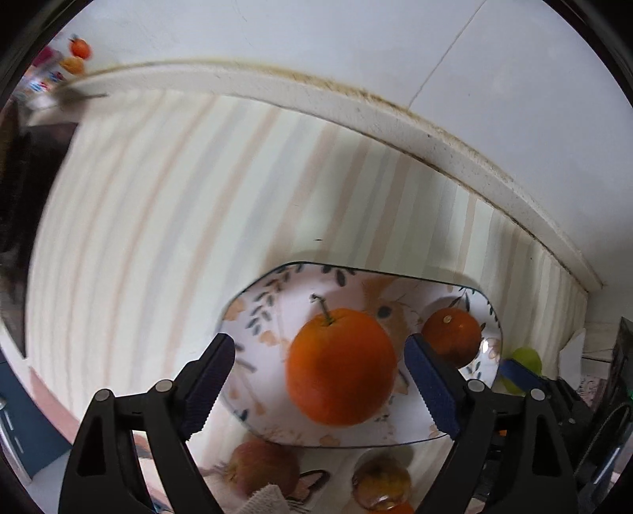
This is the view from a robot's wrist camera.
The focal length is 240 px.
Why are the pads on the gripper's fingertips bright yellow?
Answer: They're dark blue, not yellow.
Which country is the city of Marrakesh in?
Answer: Marrakesh is in Morocco.
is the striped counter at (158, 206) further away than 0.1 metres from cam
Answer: yes
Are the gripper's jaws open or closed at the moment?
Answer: The gripper's jaws are open.
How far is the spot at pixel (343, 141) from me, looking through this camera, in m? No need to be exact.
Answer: 0.22 metres
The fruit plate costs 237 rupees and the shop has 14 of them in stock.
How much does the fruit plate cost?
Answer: The fruit plate costs 237 rupees.
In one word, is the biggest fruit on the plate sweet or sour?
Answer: Unknown
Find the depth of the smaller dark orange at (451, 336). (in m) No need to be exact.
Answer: 0.16 metres
